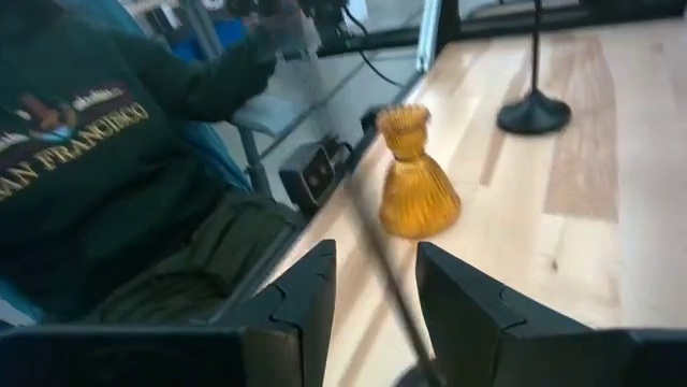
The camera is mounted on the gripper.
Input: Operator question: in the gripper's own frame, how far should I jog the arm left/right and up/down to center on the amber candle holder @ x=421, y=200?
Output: 49 mm to the right and 42 mm down.
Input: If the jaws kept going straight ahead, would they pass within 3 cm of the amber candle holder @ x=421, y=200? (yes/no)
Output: No
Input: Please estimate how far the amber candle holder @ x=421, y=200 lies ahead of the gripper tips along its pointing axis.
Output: Roughly 155 mm.
